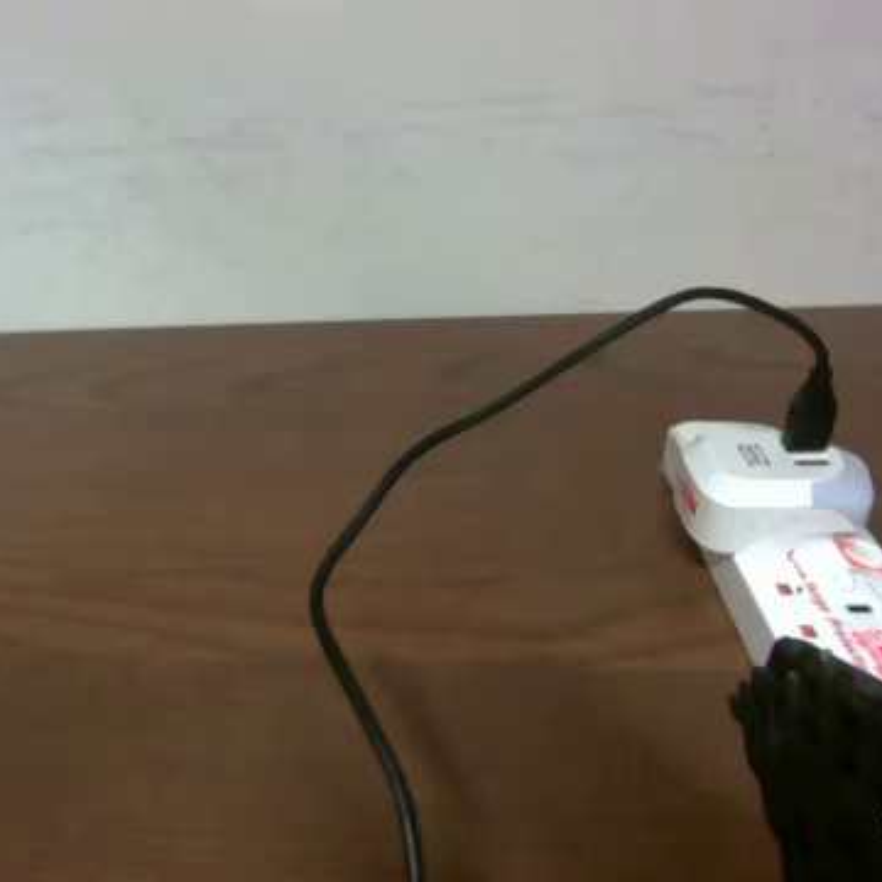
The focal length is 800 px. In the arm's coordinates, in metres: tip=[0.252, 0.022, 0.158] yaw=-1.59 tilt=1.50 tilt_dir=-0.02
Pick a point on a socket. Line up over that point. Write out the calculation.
Socket: pixel (834, 589)
Where the gripper would land: below the picture
Offset right in the picture ~ 0.177 m
Offset up in the picture ~ 0.168 m
Picture right, in the arm's axes = (cos(yaw), sin(yaw)) = (cos(-1.59), sin(-1.59)) = (-0.019, -1.000)
Picture up, in the arm's axes = (-sin(yaw), cos(yaw)) = (1.000, -0.019)
Move = offset right * picture right + offset up * picture up = 0.177 * (-0.019, -1.000) + 0.168 * (1.000, -0.019) = (0.165, -0.180) m
Goal = tip + move = (0.252, 0.022) + (0.165, -0.180) = (0.417, -0.158) m
Length of the move = sqrt(0.165**2 + (-0.180)**2) = 0.244 m
Lined up already (within 0.02 m)? 0.244 >= 0.02, so no
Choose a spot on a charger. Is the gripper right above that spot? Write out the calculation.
Charger: pixel (329, 640)
Where the gripper would land: below the picture
Offset right in the picture ~ -0.018 m
Offset up in the picture ~ 0.184 m
Picture right, in the arm's axes = (cos(yaw), sin(yaw)) = (cos(-1.59), sin(-1.59)) = (-0.019, -1.000)
Picture up, in the arm's axes = (-sin(yaw), cos(yaw)) = (1.000, -0.019)
Move = offset right * picture right + offset up * picture up = -0.018 * (-0.019, -1.000) + 0.184 * (1.000, -0.019) = (0.184, 0.015) m
Goal = tip + move = (0.252, 0.022) + (0.184, 0.015) = (0.436, 0.037) m
Length of the move = sqrt(0.184**2 + 0.015**2) = 0.185 m
Lined up (within 0.02 m)? 0.185 >= 0.02, so no
